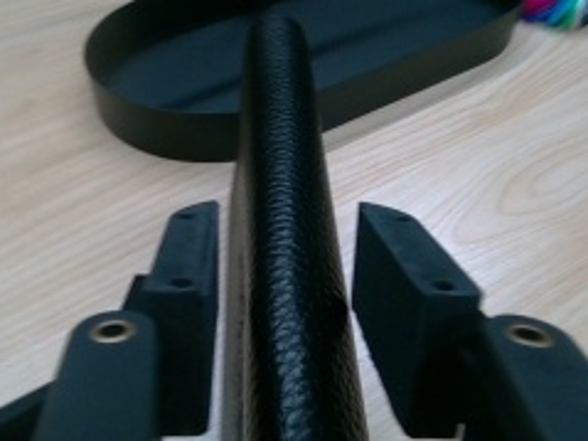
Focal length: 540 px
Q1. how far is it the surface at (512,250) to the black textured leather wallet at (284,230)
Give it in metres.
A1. 0.16 metres

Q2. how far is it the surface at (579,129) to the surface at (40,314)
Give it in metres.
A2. 0.28 metres

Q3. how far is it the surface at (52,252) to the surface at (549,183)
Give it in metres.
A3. 0.23 metres

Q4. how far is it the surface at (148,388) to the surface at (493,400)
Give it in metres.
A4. 0.04 metres

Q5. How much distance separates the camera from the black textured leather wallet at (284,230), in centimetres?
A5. 11 centimetres

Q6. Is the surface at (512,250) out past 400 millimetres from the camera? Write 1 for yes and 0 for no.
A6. 0

